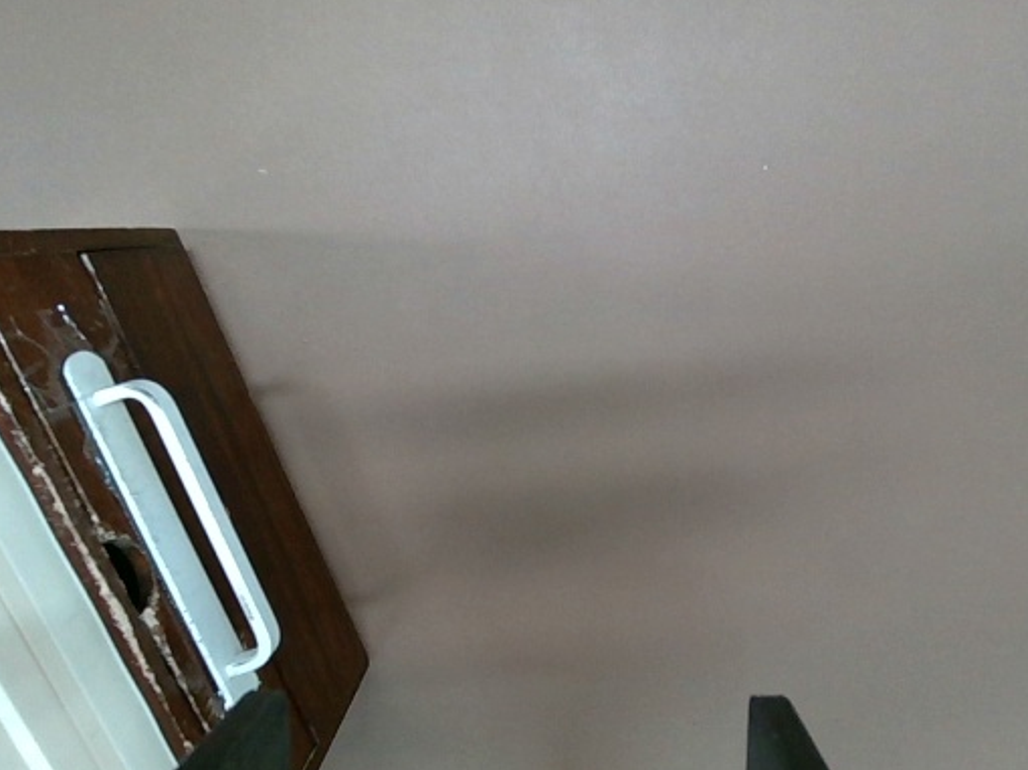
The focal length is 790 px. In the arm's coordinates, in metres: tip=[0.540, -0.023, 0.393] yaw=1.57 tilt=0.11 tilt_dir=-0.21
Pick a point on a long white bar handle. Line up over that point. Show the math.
Long white bar handle: at (89, 376)
Where the gripper would land: (562, 334)
Error right in the image ≈ -0.235 m
Error up in the image ≈ 0.009 m (as if seen from straight overhead; perspective puts the point's pixel below the landing spot)
Image right, in the arm's axes = (cos(yaw), sin(yaw)) = (cos(1.57), sin(1.57)) = (0.001, 1.000)
Image up, in the arm's axes = (-sin(yaw), cos(yaw)) = (-1.000, 0.001)
Move = error right × image right + error up × image up = -0.235 × (0.001, 1.000) + 0.009 × (-1.000, 0.001) = (-0.009, -0.235) m
Target = tip + move = (0.540, -0.023) + (-0.009, -0.235) = (0.531, -0.258) m
Length of the move = √((-0.009)² + (-0.235)²) = 0.235 m
Already lined up (within 0.02 m)? 0.235 ≥ 0.02, so no
